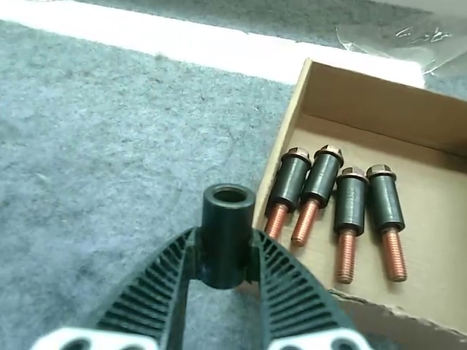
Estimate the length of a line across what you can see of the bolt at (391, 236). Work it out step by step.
Real size ≈ 7.4 cm
Edge pixels: (378, 165), (400, 282)
Size in pixels = √((400 - 378)² + (282 - 165)²) = 119 px
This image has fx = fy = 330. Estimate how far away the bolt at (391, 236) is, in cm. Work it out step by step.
Distance = focal length · real size / size in pixels = 330 · 7.4 / 119 = 20.5 cm
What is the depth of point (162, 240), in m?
0.197
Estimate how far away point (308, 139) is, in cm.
25.2
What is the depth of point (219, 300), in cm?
18.1
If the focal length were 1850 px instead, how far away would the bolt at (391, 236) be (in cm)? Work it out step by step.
Distance = focal length · real size / size in pixels = 1850 · 7.4 / 119 = 115.0 cm
